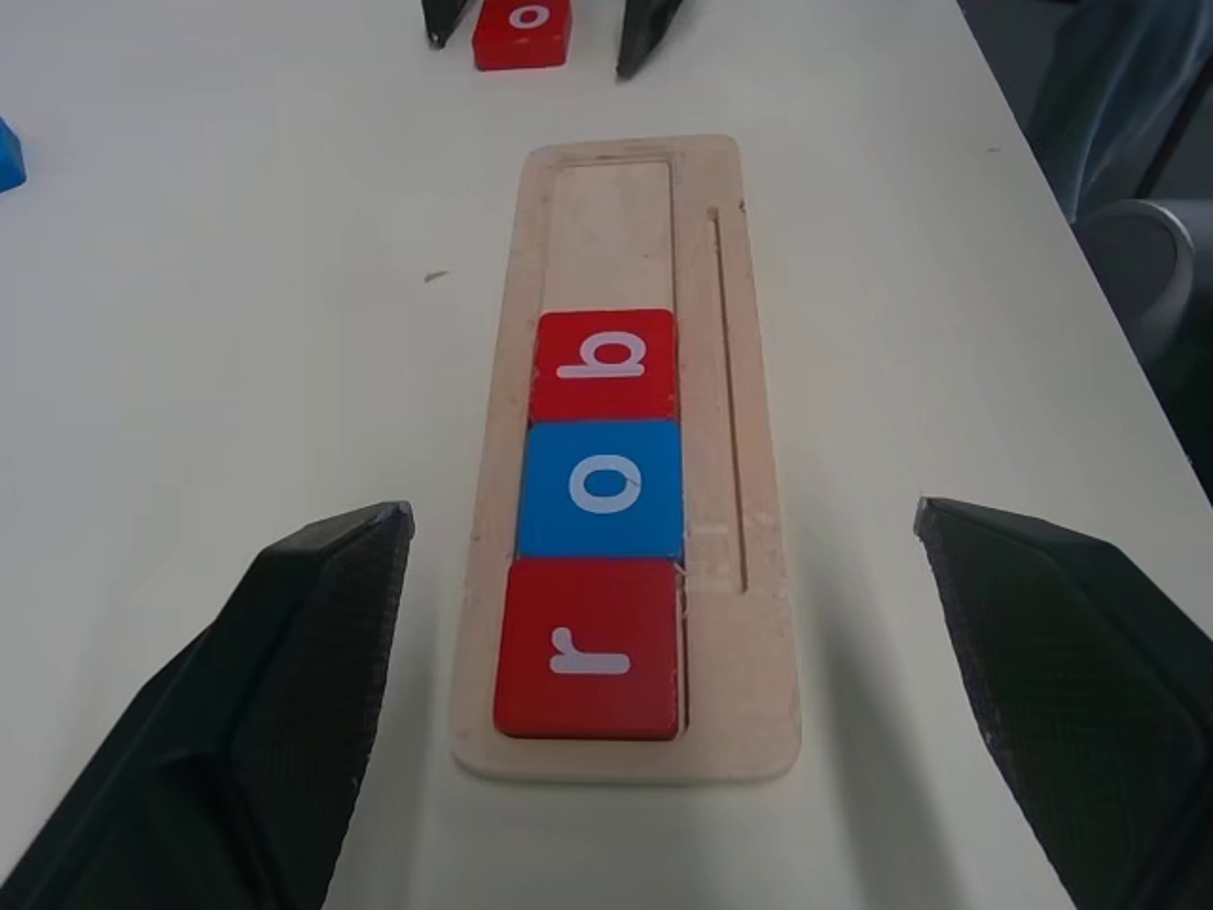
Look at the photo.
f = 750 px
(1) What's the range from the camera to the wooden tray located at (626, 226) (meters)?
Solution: 0.198 meters
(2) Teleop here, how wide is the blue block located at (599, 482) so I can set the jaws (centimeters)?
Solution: 3.1 centimeters
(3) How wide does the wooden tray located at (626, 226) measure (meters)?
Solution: 0.060 meters
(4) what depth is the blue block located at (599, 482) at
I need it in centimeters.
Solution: 14.7 centimeters
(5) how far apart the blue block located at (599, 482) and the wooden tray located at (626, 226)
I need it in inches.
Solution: 3.3 inches
